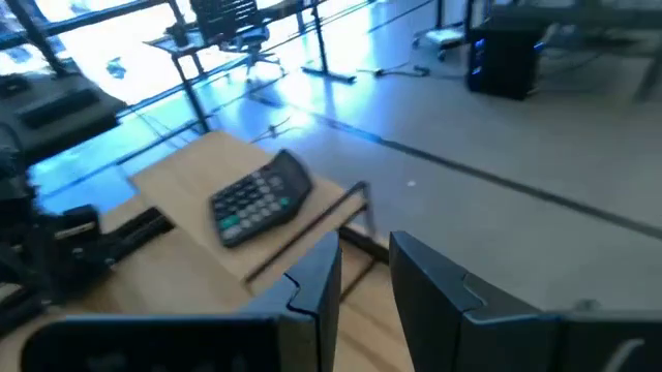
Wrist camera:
Which is nearer to the camera, would you say: the point at (488, 207) or the point at (511, 253)?
=> The point at (511, 253).
Give the depth of the point at (461, 63) relative to the camera.
=> 3.26 m.
Is the point at (293, 83) more distant from the camera than 2 m? True or false?
=> True.
